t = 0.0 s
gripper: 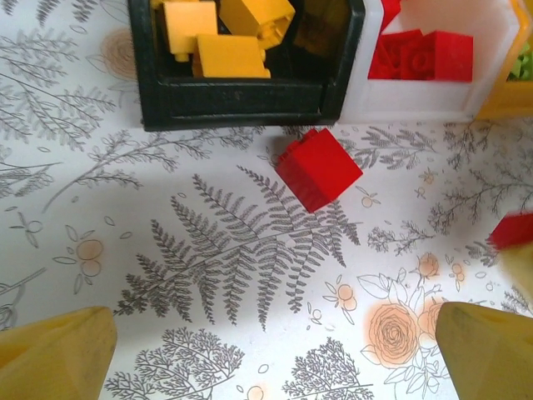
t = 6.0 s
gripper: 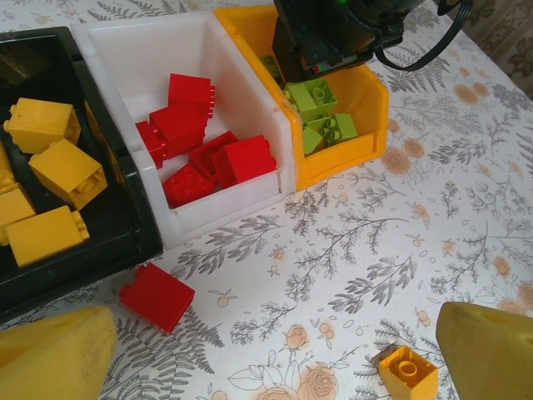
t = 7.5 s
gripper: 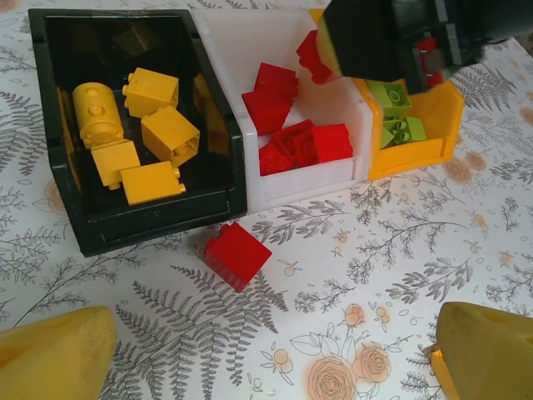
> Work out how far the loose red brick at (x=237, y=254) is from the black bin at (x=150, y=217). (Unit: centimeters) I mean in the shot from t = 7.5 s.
roughly 6.7 cm
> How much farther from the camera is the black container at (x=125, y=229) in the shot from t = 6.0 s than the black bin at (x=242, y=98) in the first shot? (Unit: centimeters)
3.5 cm
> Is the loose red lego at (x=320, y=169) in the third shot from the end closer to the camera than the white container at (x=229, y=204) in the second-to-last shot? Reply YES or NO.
YES
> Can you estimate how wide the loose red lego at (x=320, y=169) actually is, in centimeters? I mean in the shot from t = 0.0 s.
roughly 4.2 cm
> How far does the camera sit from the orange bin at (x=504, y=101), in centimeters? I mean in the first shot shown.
roughly 24.6 cm
